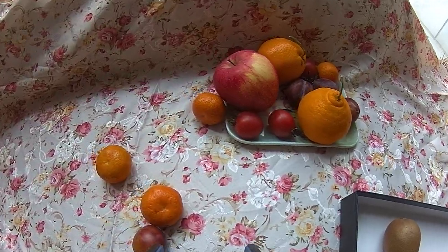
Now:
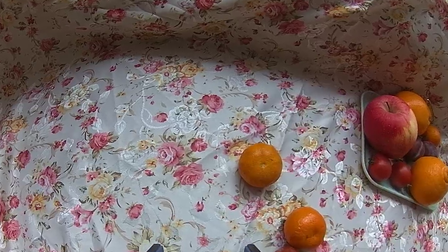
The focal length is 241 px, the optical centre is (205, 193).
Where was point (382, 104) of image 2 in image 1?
[225, 64]
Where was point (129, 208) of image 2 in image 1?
[37, 226]
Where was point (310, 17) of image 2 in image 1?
[134, 26]
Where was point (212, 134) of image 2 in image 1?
[83, 153]
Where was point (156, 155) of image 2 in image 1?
[49, 182]
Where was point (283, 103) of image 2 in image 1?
[140, 107]
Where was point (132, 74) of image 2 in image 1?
[33, 128]
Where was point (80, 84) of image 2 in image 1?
[4, 146]
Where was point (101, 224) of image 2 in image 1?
[23, 242]
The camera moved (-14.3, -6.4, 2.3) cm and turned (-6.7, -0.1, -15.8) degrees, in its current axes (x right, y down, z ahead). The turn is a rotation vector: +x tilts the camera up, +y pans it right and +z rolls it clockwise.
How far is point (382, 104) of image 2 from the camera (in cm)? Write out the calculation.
Same point in image 1: (225, 64)
Lens distortion: too large to triangulate
Depth ~ 21.7 cm
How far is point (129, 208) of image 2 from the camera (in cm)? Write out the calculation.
Same point in image 1: (37, 226)
Lens distortion: too large to triangulate
Depth ~ 23.6 cm
